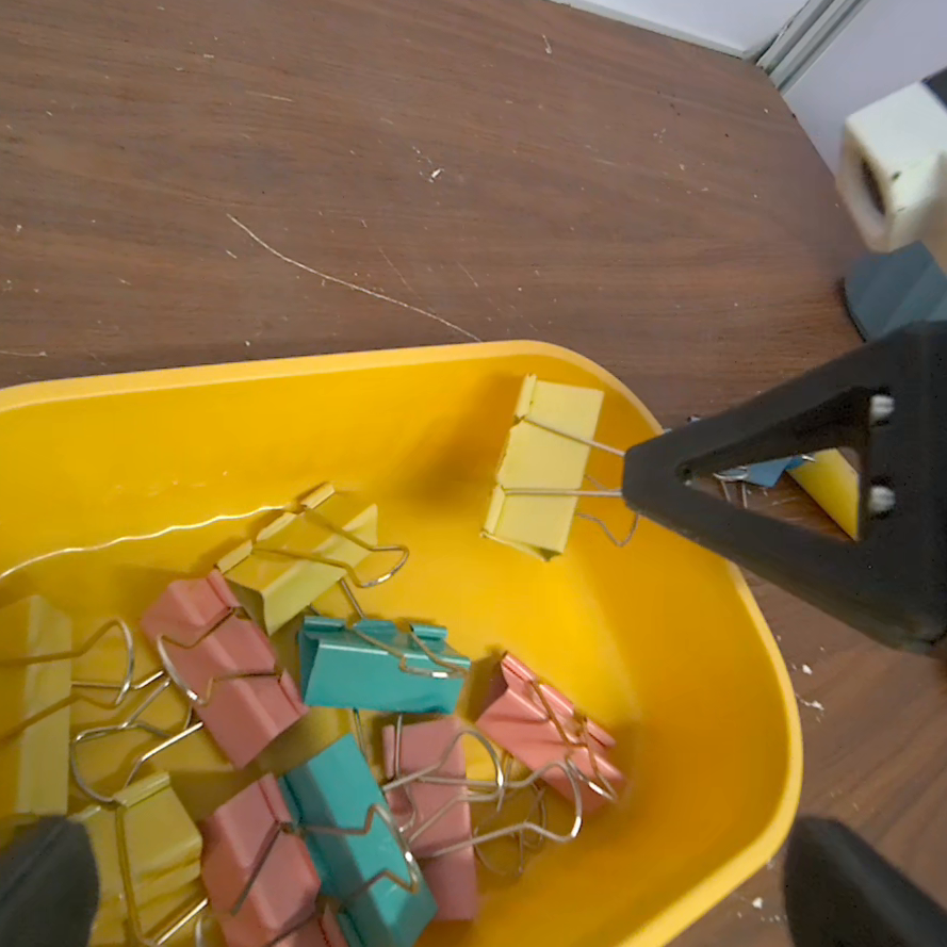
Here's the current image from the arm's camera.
Query: Listing them right to left as the camera sees them, which should I name first, the teal binder clip at column 374, row 665 or the yellow clip at column 551, row 438?
Result: The yellow clip
Query: To close the gap between the teal binder clip at column 374, row 665 and the yellow clip at column 551, row 438 by moving only the teal binder clip at column 374, row 665, which way should the arm slide it in the image, right or left?
Result: Right
